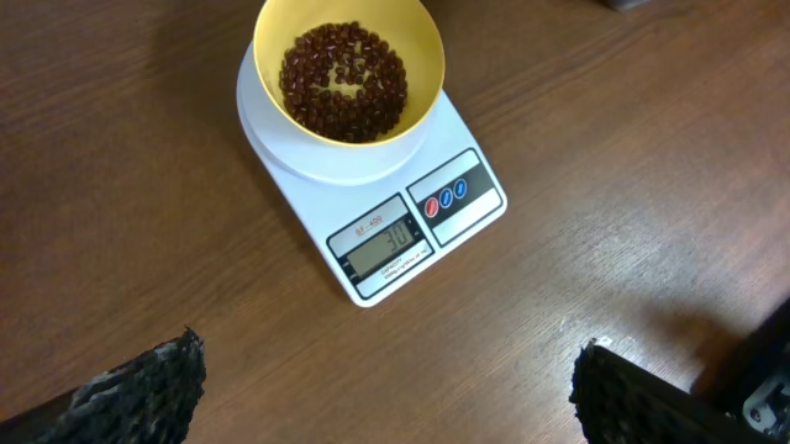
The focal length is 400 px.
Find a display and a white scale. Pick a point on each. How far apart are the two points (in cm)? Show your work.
Display: at (393, 239), depth ≈ 31.0 cm
White scale: at (393, 201), depth ≈ 30.8 cm
Gap in the image plane ≈ 2.9 cm
Depth gap = 31.0 - 30.8 = 0.2 cm
Straight-line distance = √(gap in the image plane² + depth gap²) = √(2.9² + 0.2²) = 2.9 cm
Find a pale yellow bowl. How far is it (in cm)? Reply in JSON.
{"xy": [278, 31], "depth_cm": 25.9}
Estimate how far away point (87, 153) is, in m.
0.288
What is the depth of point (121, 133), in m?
0.294
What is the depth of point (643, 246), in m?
0.379
